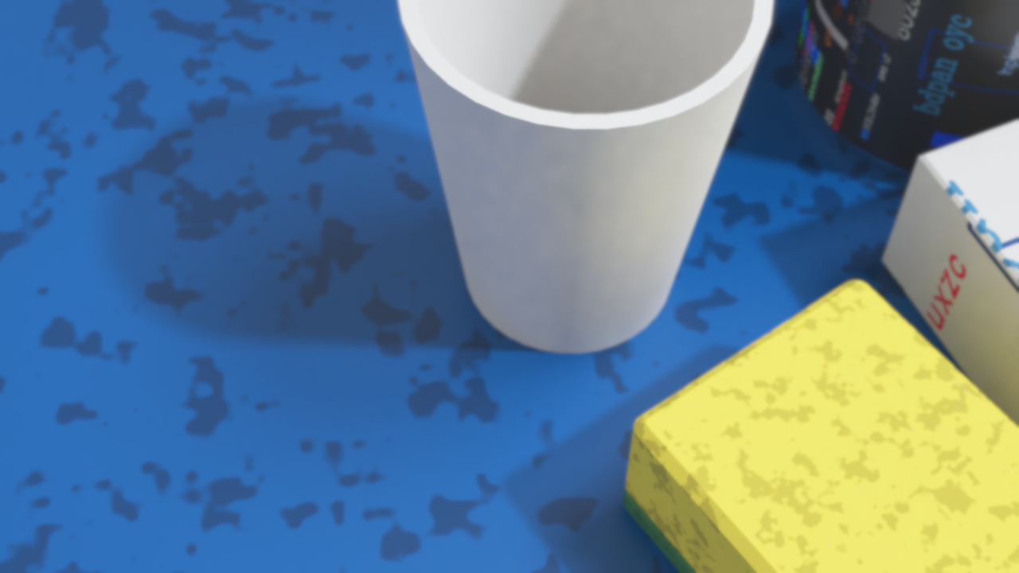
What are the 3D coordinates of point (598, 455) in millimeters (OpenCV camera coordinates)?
(18, 34, 298)

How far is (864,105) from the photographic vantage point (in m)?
0.33

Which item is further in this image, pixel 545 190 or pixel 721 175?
pixel 721 175

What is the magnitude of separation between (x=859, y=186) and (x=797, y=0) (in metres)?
0.06

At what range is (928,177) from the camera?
29.6cm

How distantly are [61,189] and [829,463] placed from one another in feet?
0.60

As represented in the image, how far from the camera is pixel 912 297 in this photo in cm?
31.8

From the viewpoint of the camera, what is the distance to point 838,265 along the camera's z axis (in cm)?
32.6

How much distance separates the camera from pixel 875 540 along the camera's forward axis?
0.25 meters

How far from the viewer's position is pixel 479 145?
0.25 m

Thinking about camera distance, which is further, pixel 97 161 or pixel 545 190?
pixel 97 161

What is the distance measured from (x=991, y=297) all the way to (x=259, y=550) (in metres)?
0.15

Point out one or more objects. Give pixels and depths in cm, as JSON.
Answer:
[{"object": "cup", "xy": [578, 185], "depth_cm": 25.4}]

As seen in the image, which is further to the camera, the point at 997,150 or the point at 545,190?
the point at 997,150

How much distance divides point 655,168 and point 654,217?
0.059ft

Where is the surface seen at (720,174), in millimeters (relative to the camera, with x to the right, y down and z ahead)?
(49, -26, 341)

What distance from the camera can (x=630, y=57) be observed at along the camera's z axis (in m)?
0.30

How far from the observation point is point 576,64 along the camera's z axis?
30.8 centimetres
